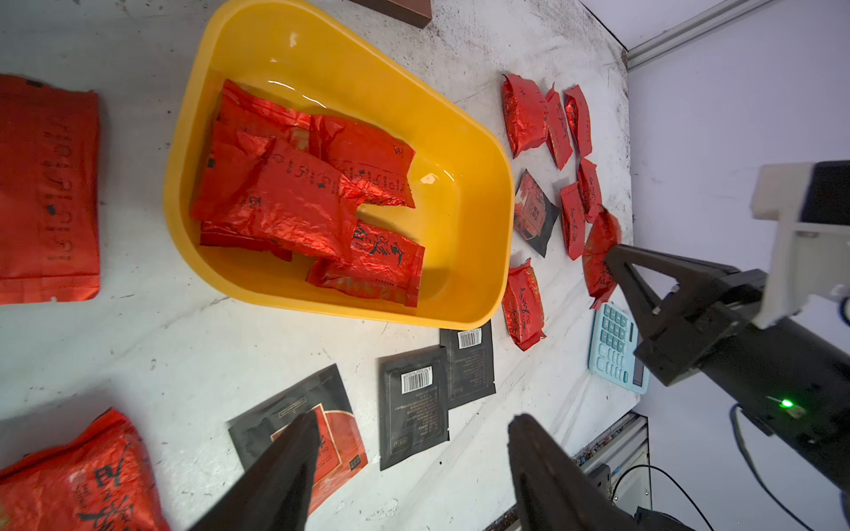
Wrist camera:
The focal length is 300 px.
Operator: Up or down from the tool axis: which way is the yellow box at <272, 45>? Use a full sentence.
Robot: In the gripper frame, the vertical direction toward the yellow box at <272, 45> is up.
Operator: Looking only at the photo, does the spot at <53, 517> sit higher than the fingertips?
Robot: No.
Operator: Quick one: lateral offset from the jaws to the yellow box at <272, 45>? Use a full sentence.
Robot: The left-right offset of the yellow box at <272, 45> with respect to the end effector is 3.6 inches to the left.
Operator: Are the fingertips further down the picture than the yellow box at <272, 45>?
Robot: Yes.
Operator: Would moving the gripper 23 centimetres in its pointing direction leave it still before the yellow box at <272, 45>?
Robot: no
